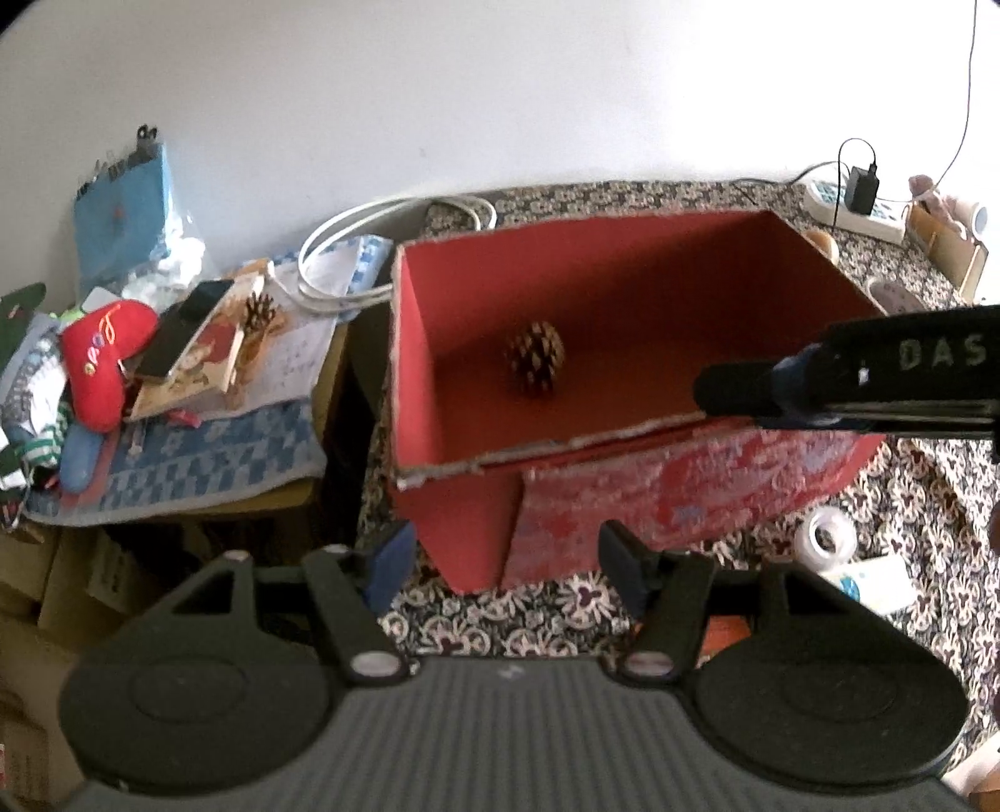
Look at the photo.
Tell me the x, y and z of the pine cone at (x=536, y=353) as seen from the camera, in mm, with x right, y down, z forward. (14, -43, 322)
Please provide the camera-relative position of the white roll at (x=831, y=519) as an (x, y, z) triple in mm, using the convention x right, y down, z forward. (206, 69, 248)
